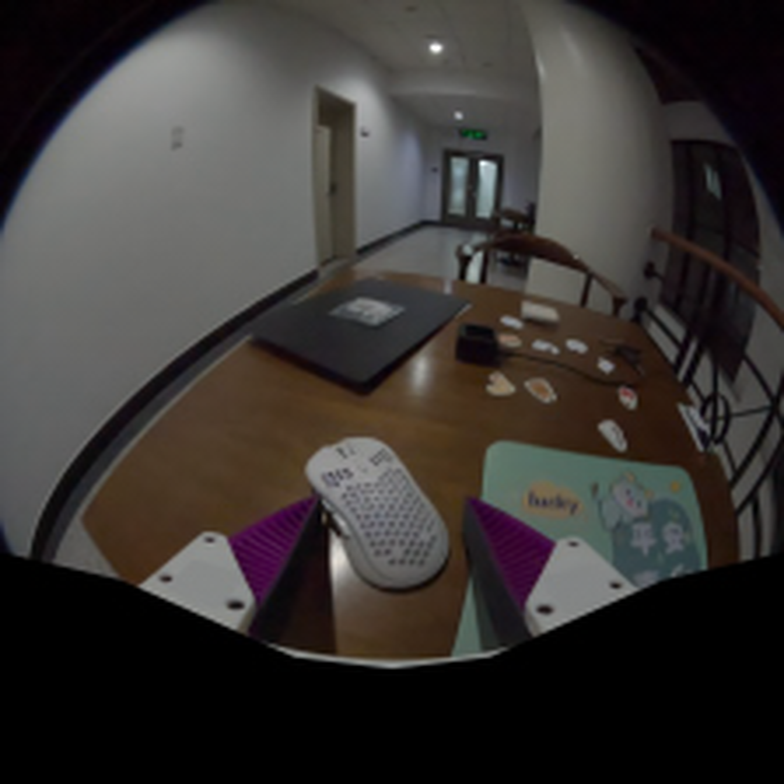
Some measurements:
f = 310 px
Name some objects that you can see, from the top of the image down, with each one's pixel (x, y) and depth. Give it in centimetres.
- brown wooden chair: [551, 250]; 106.1 cm
- white eraser: [530, 309]; 49.0 cm
- black laptop: [358, 334]; 40.1 cm
- black charger: [477, 344]; 36.1 cm
- paper sticker: [540, 386]; 33.6 cm
- paper sticker: [498, 386]; 33.4 cm
- paper sticker: [628, 397]; 32.2 cm
- paper sticker: [610, 432]; 27.2 cm
- white eraser: [204, 579]; 6.9 cm
- white eraser: [575, 582]; 6.9 cm

